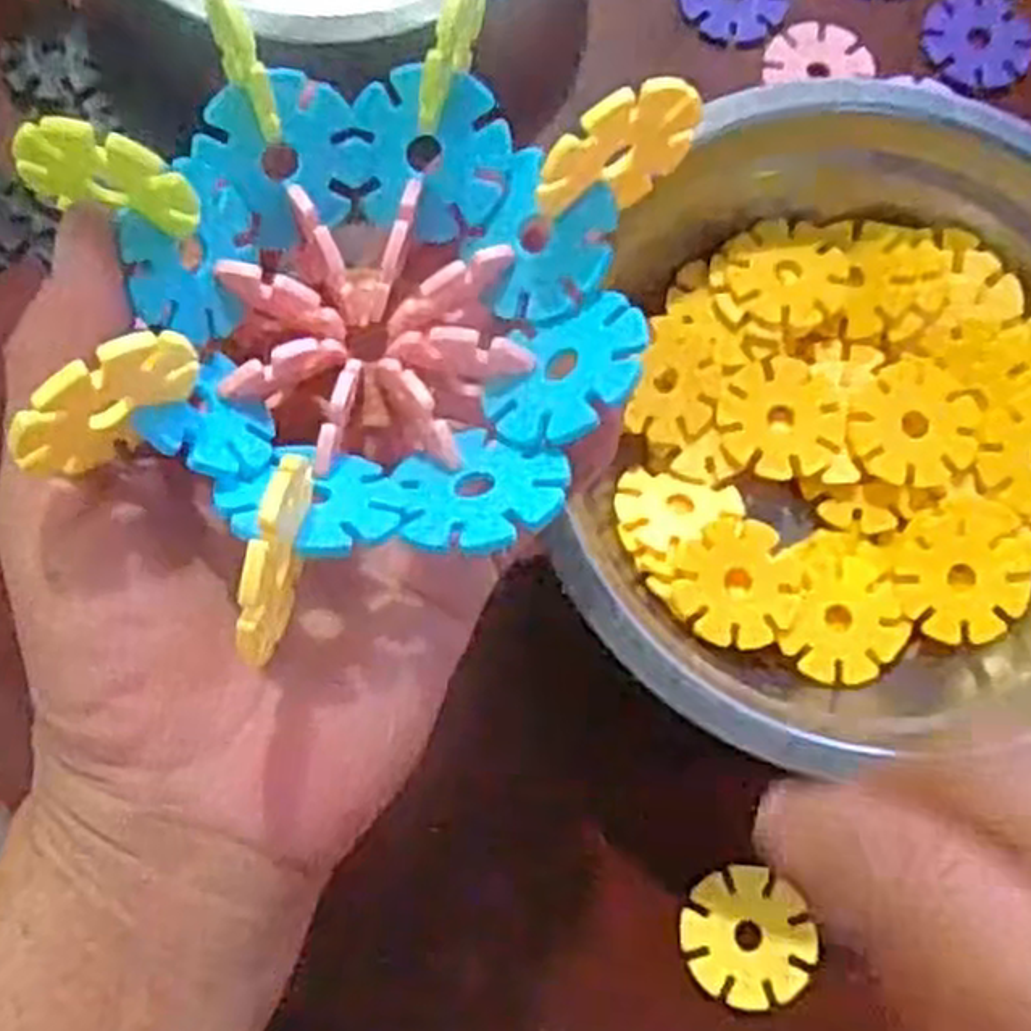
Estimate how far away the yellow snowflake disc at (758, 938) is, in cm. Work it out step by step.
Opposite edges: (747, 863), (747, 1013)
True size ≈ 3.6 cm
Size in the image = 1013 - 863 = 150 px
Focal length ≈ 1160 px
Depth = focal length × true size / size in the image = 1160 × 3.6 / 150 = 27.8 cm
